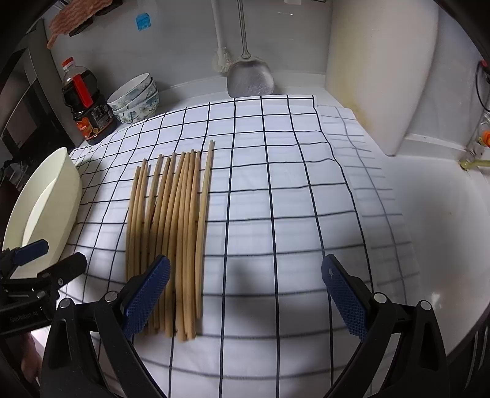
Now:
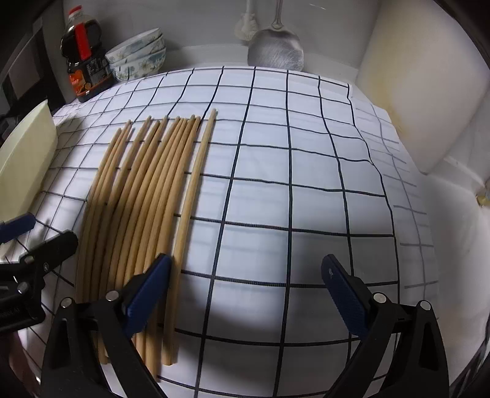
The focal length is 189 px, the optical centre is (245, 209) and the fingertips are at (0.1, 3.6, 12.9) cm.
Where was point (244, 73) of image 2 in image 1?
[227, 105]
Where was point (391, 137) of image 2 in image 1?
[356, 132]
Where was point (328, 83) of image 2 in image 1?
[296, 99]
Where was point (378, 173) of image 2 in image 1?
[339, 166]
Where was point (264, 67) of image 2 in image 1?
[241, 97]
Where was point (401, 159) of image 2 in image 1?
[366, 148]
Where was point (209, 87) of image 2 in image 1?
[201, 123]
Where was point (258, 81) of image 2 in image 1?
[239, 110]
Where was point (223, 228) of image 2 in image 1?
[228, 225]
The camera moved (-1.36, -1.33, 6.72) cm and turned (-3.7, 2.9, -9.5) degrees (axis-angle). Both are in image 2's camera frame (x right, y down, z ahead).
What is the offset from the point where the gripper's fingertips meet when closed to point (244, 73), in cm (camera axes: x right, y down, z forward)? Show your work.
Same point in image 1: (227, 105)
Lens distortion: too large to triangulate
Depth by eye ≈ 21.7 cm
Right of the camera ≈ -0.2 cm
Down from the camera ≈ -19.3 cm
Offset = (right, down, depth) − fingertips = (-0.2, -19.3, 21.7) − (0.1, 3.6, 12.9) = (-0.3, -22.9, 8.8) cm
Is that point where the fingertips would close? no
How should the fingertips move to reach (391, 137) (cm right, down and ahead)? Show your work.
Same point in image 1: (356, 132)
Lens distortion: too large to triangulate
Depth by eye ≈ 19.3 cm
Right of the camera ≈ 20.6 cm
Down from the camera ≈ -10.1 cm
Offset = (right, down, depth) − fingertips = (20.6, -10.1, 19.3) − (0.1, 3.6, 12.9) = (20.5, -13.7, 6.4) cm
Is that point where the fingertips would close? no
